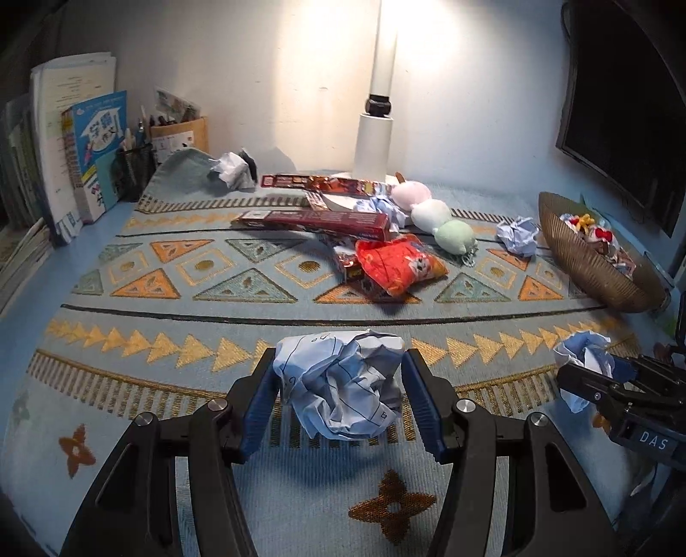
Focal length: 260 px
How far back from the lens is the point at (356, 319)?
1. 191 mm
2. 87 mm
1.
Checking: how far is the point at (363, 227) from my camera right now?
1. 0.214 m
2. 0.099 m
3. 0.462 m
1.
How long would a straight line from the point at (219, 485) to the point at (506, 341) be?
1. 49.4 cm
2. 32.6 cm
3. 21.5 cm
3.
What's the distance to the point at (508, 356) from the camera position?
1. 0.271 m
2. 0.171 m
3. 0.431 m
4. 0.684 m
2.
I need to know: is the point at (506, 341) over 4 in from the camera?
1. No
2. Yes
2.
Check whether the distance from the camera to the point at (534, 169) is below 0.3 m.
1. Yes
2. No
2.
